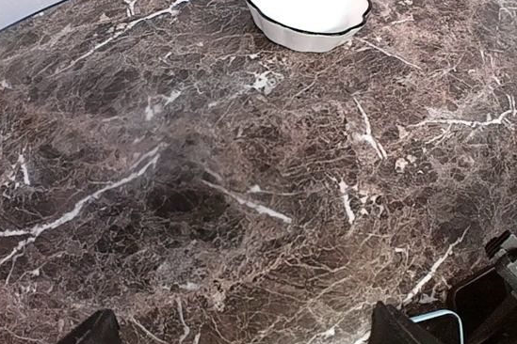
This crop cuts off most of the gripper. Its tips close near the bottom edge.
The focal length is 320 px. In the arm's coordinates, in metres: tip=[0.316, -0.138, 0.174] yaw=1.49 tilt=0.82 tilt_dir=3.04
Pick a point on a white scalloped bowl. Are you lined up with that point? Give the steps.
White scalloped bowl: pixel (307, 7)
Going straight down, the gripper lands at: (240, 305)
Gap right in the image ≈ 0.084 m
Gap up in the image ≈ 0.314 m
Image right, in the arm's axes = (cos(yaw), sin(yaw)) = (cos(1.49), sin(1.49)) = (0.081, 0.997)
Image up, in the arm's axes = (-sin(yaw), cos(yaw)) = (-0.997, 0.081)
Move = gap right × image right + gap up × image up = 0.084 × (0.081, 0.997) + 0.314 × (-0.997, 0.081) = (-0.306, 0.109) m
Target = tip + move = (0.316, -0.138) + (-0.306, 0.109) = (0.010, -0.029) m
Distance to move = √((-0.306)² + 0.109²) = 0.325 m
Lined up (within 0.02 m)? 0.325 ≥ 0.02, so no
